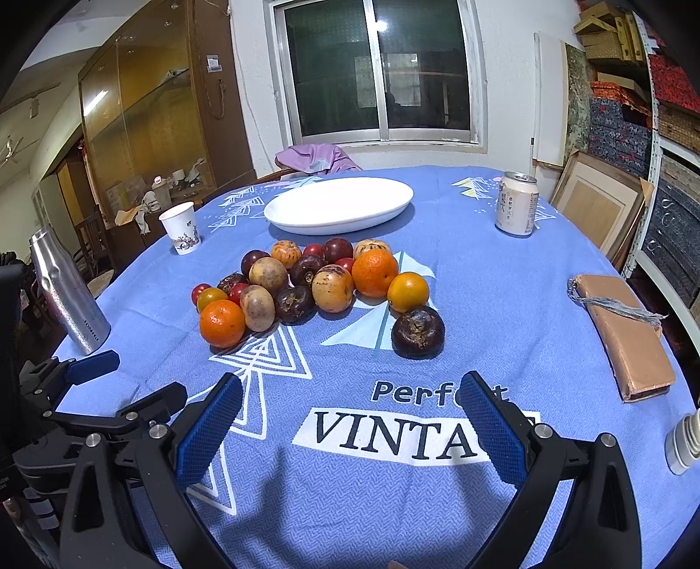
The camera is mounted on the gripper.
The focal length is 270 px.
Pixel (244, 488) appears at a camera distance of 130 mm.
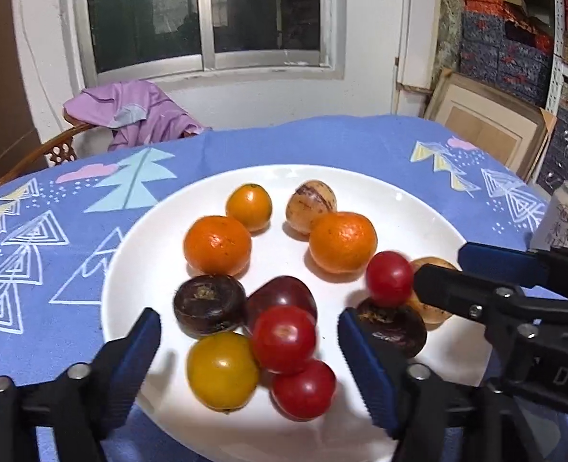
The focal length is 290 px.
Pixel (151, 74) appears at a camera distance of 1064 mm.
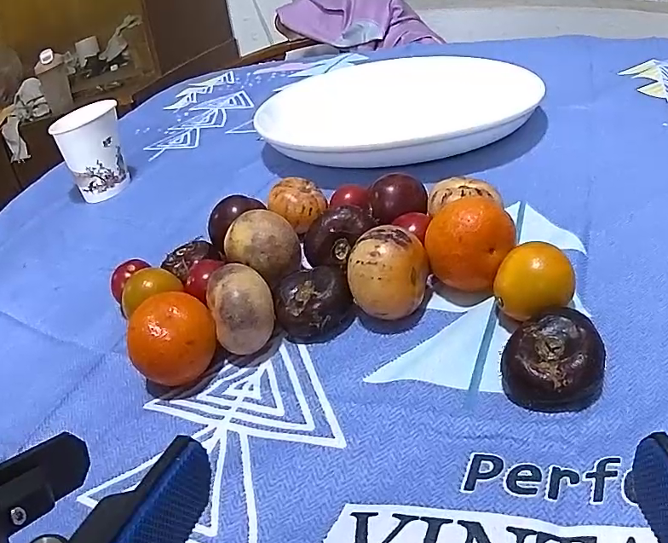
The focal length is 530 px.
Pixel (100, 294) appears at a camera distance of 341 mm.
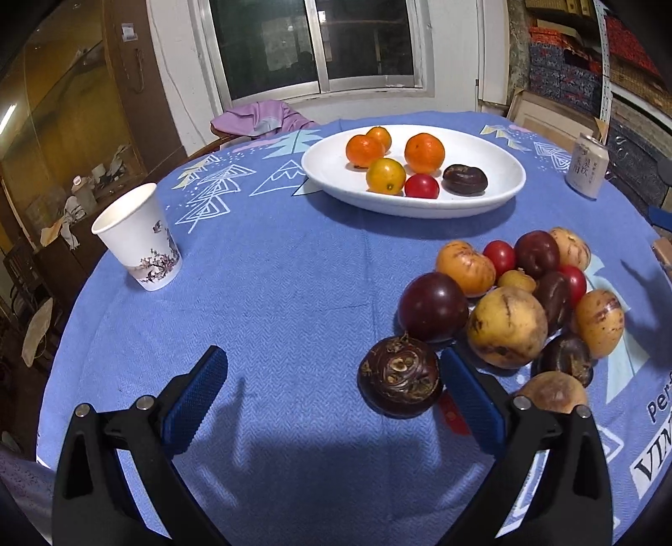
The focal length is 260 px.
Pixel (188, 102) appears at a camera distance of 942 mm.
